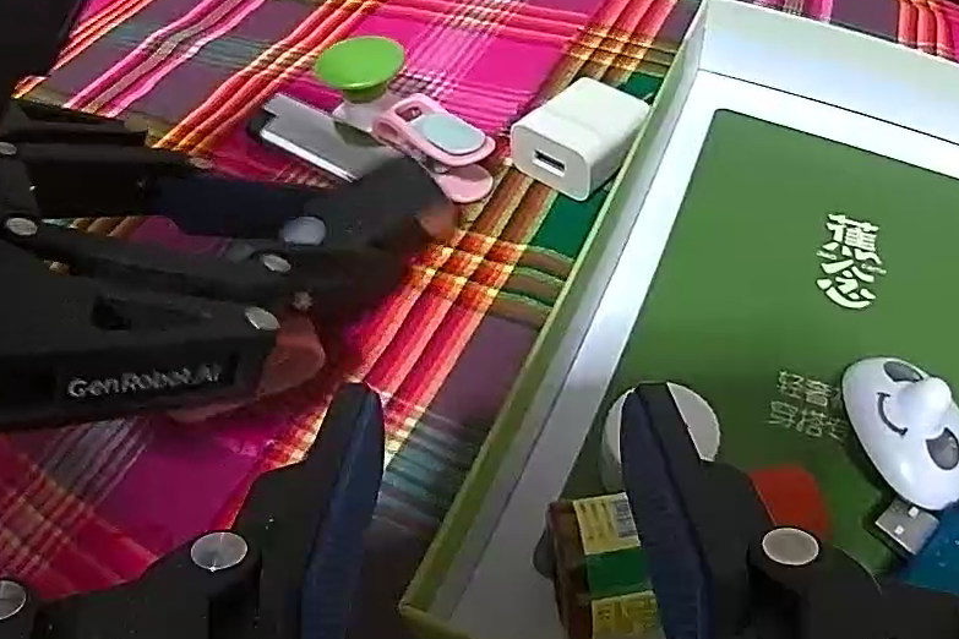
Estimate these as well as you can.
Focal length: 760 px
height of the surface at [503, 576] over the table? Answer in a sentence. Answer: It's 0 mm up.
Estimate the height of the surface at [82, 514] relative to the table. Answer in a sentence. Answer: Its height is 0 mm.
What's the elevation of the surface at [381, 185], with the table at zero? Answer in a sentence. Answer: It's 20 mm up.
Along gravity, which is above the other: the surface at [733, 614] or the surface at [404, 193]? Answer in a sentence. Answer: It's the surface at [733, 614].
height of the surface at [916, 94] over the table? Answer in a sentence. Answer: Its height is 20 mm.
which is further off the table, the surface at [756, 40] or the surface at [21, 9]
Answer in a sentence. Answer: It's the surface at [21, 9].
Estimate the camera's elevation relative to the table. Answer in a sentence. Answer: The camera is at 170 mm.
